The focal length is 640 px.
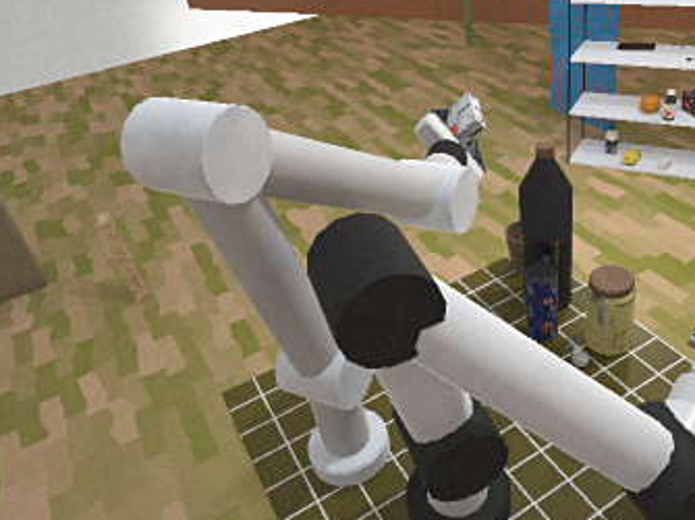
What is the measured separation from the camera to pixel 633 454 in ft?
2.056

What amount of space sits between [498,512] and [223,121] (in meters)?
0.569

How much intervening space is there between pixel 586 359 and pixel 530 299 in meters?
0.129

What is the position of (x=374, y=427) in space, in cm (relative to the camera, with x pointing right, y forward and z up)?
(4.2, 94.0, -24.2)

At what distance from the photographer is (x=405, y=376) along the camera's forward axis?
0.639 meters

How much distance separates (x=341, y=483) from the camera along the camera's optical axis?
90.8 cm

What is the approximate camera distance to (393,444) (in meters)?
0.953

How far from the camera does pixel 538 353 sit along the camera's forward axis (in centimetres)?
62.1

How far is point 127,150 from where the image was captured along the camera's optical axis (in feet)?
1.947

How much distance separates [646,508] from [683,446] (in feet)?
0.251

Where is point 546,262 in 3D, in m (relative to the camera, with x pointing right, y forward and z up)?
(0.332, 1.033, -0.005)

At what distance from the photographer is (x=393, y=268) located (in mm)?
552

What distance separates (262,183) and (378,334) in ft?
0.581

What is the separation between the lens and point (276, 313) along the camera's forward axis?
28.50 inches
